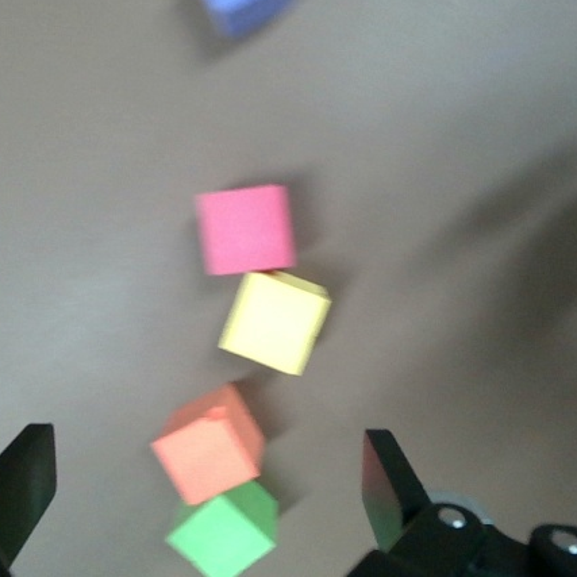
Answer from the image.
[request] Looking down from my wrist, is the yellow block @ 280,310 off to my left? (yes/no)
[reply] No
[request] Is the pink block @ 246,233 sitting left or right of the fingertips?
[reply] Right
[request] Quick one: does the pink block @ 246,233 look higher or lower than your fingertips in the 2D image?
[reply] Higher
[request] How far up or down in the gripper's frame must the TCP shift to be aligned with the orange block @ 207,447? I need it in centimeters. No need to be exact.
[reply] Down by 10 cm
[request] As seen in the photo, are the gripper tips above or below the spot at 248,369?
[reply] Below
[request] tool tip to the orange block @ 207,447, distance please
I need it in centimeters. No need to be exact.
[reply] 25 cm
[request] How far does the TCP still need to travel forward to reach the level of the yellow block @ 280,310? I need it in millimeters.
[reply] 225 mm
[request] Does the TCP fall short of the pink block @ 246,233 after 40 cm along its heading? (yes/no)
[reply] No
